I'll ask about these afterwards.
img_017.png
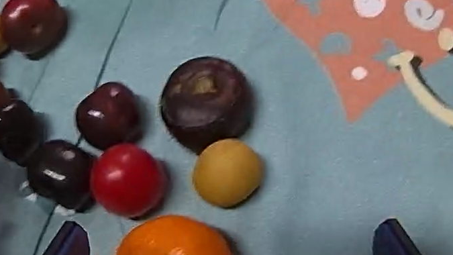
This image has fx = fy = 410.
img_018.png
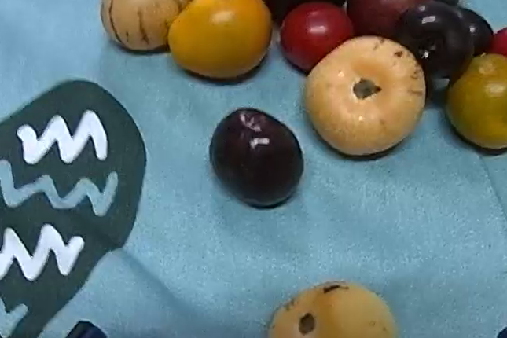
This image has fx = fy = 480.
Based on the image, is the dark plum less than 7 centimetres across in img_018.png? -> Yes.
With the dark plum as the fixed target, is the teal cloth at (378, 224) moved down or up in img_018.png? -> Up.
